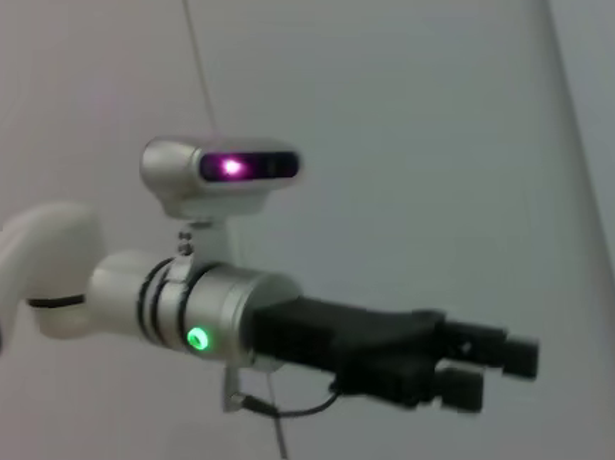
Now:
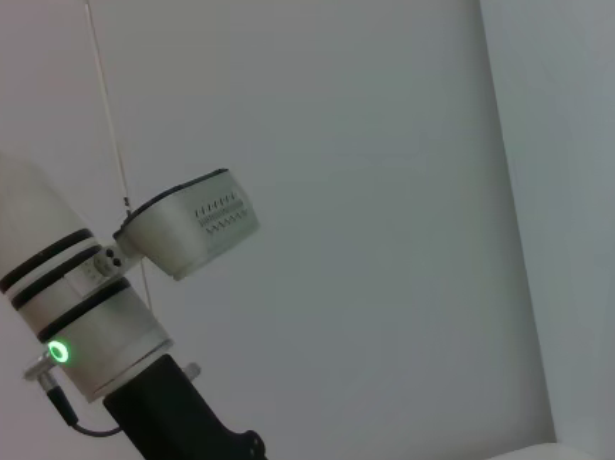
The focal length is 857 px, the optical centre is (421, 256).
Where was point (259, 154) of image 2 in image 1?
[368, 246]
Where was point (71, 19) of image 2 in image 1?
[197, 136]
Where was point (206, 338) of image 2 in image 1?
[326, 425]
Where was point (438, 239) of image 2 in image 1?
[542, 318]
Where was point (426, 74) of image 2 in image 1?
[522, 161]
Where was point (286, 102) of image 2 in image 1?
[391, 197]
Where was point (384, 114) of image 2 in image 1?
[483, 201]
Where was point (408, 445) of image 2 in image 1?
out of view
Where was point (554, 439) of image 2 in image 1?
out of view
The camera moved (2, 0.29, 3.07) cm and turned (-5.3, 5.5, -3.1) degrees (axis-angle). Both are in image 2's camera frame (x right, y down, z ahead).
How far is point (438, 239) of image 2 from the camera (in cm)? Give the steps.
Match in image 1: (542, 318)
Lens distortion: small
Without the rotation = (542, 318) rotated by (5.3, -5.5, 3.1) degrees = (457, 243)
Parallax in x = 457 − 438 = 19 px
Pixels from centre = 457 − 421 = 36 px
Depth = (focal length × move right − pixels from centre × move ahead) / parallax = (857 × 2 − 36 × 3.07) / 19 = (1714 − 110.52) / 19 = 1603.48 / 19 = 84.4 cm
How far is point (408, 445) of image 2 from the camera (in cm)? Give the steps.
Match in image 1: out of view, so can't triangulate
Depth ≈ 85.8 cm
